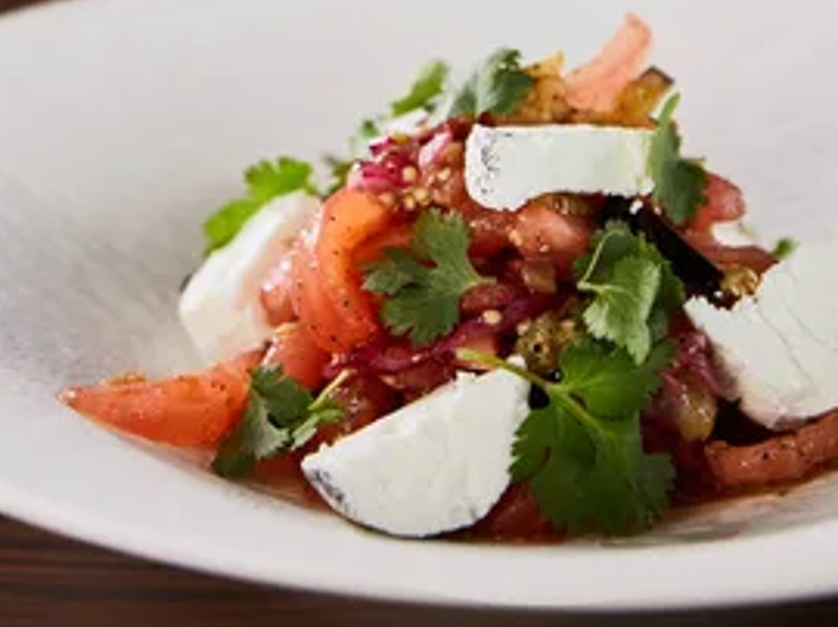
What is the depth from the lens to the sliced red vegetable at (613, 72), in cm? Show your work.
Edge pixels: (649, 28), (570, 107)
Physical span across the line of sight ~ 2.4 cm
Span in pixels = sqrt((649 - 570)**2 + (107 - 28)**2) = 112 px
Focal length ~ 3580 px
Distance from the camera = focal length * physical span / span in pixels = 3580 * 2.4 / 112 = 76.7 cm
